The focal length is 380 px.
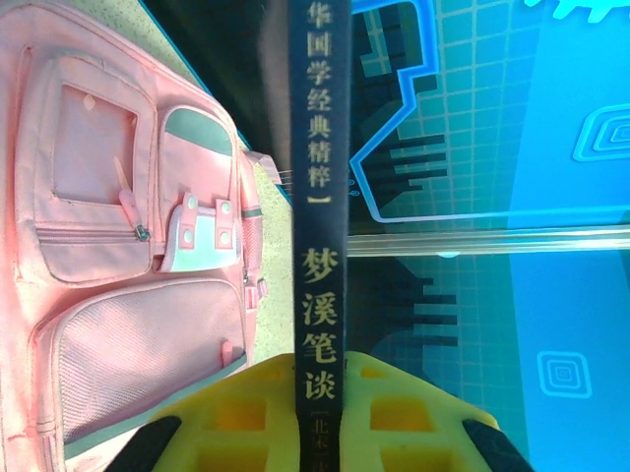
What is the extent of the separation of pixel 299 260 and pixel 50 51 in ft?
0.85

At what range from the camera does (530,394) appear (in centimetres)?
67.0

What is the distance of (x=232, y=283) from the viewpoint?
431 mm

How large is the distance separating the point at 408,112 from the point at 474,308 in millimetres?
437

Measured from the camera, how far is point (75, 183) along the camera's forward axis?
0.25 metres

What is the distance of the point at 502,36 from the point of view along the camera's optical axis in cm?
42.2

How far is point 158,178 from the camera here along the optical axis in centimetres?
33.1

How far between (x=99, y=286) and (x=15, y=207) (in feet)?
0.25

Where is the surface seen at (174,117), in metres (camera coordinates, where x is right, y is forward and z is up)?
(-0.128, 0.349, 0.108)

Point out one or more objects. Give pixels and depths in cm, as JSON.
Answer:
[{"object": "navy book", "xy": [317, 197], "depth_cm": 5.3}, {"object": "pink backpack", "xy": [119, 276], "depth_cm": 27.9}]

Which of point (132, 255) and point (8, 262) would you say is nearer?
point (8, 262)

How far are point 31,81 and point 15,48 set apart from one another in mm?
17

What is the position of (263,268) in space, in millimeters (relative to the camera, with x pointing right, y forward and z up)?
(-86, 638, -56)

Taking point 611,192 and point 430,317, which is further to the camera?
point 430,317

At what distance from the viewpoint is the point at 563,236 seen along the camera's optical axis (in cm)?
74.3

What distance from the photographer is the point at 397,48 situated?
17.75 inches

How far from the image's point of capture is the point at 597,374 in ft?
2.11

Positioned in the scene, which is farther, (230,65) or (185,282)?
(230,65)
